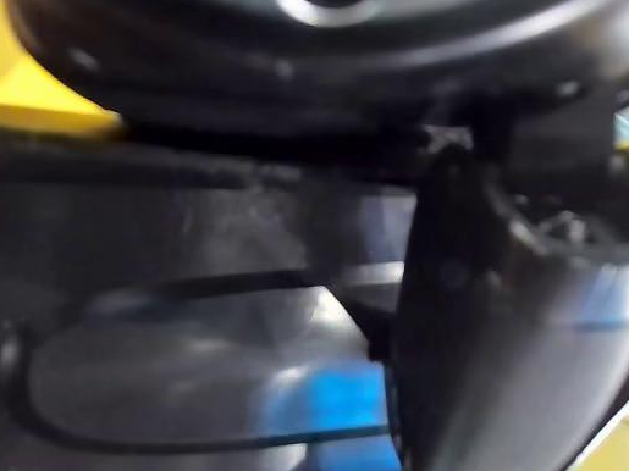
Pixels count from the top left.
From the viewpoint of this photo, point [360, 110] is 5.4 cm away.
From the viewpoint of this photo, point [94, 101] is 5.9 cm away.
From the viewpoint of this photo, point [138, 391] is 11.1 cm away.
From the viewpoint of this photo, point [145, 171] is 8.5 cm away.
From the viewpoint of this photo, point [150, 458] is 11.4 cm away.
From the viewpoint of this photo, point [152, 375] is 11.0 cm away.
